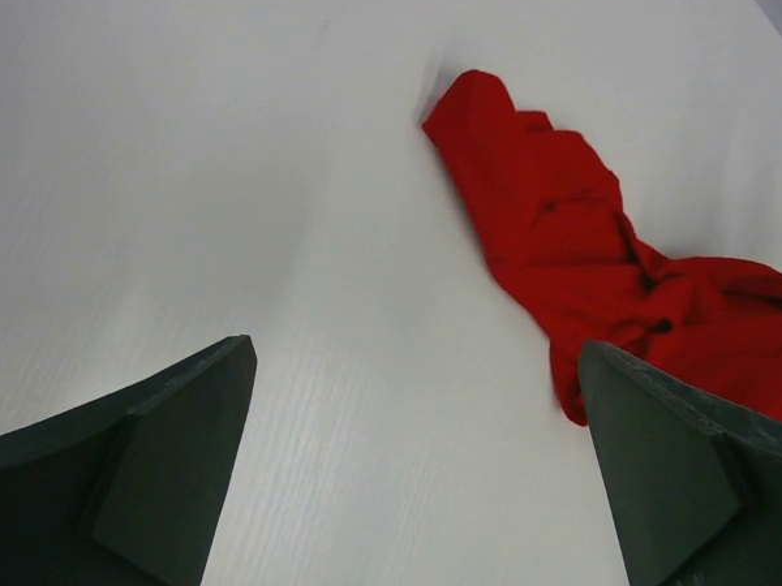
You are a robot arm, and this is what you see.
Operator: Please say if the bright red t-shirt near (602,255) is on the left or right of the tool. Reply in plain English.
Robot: Relative to my fingers, the bright red t-shirt near (602,255) is on my right.
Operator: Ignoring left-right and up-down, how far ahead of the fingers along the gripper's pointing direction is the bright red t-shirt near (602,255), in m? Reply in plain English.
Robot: Along the tool axis, the bright red t-shirt near (602,255) sits beyond the tool tip by 0.18 metres.
